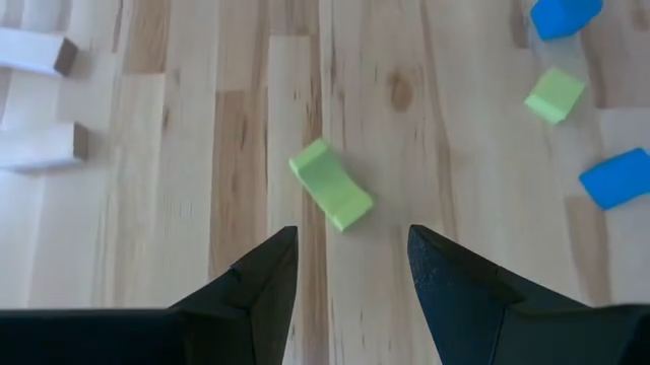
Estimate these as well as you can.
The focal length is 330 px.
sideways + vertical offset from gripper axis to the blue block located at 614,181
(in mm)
Right by 195mm and down by 22mm.
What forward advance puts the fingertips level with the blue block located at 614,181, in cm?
12.4cm.
